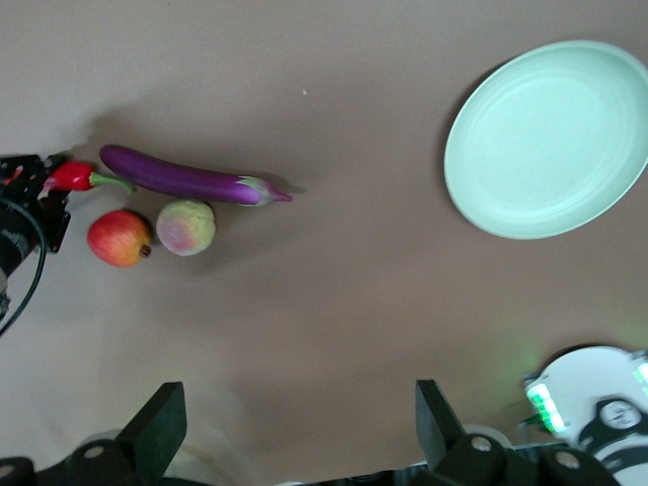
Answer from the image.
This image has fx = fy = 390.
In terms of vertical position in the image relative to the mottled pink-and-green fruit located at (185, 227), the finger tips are further down.
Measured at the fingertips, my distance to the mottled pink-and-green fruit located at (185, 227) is 38.0 centimeters.
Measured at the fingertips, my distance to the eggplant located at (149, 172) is 41.3 centimeters.
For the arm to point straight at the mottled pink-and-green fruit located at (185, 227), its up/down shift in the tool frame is 4.3 centimeters up.
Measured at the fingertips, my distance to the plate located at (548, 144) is 43.2 centimeters.
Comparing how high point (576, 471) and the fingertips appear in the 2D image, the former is lower.
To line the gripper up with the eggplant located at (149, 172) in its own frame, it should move 20.7 centimeters left and 11.1 centimeters up.
